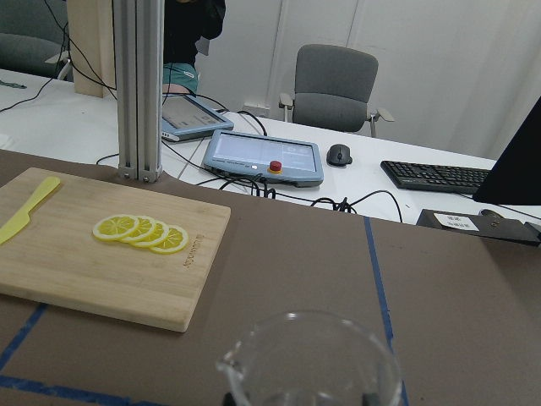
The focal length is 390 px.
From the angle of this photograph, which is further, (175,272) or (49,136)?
(49,136)

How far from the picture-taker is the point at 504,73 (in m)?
2.137

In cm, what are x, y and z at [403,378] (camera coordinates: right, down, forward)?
(14.4, 19.3, 42.5)

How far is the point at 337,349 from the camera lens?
436 mm

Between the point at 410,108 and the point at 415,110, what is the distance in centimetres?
3.6

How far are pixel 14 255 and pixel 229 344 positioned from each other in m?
0.276

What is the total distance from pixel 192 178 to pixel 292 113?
1.291 metres

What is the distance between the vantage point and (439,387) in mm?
422

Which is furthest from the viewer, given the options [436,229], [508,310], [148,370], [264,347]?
[436,229]

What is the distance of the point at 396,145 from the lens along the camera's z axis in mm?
1323

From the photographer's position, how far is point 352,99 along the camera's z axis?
2.149 metres

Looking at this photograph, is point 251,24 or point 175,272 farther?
point 251,24

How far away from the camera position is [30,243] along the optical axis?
1.584 ft

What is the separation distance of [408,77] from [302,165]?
176.3 cm

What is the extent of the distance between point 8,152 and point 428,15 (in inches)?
90.62

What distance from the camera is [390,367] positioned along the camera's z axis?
430 mm

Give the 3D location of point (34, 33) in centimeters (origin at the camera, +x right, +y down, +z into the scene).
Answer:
(-131.3, -93.2, 215.3)

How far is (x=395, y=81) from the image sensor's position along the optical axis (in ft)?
8.045

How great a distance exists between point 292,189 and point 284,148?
0.577 feet

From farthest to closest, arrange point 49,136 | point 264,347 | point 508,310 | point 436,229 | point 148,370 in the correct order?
point 49,136
point 436,229
point 508,310
point 264,347
point 148,370

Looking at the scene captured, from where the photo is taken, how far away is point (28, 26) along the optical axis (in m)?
2.139

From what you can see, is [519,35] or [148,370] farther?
[519,35]

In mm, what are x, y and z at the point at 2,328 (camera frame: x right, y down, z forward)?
(-275, 129, 397)
